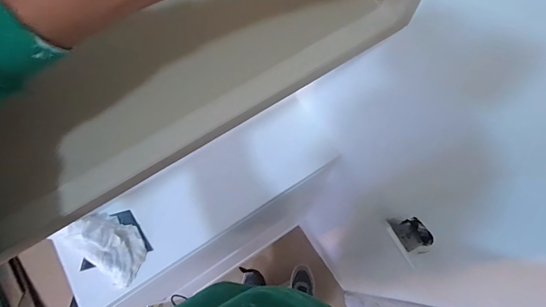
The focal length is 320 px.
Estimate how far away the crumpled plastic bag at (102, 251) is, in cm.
64.0
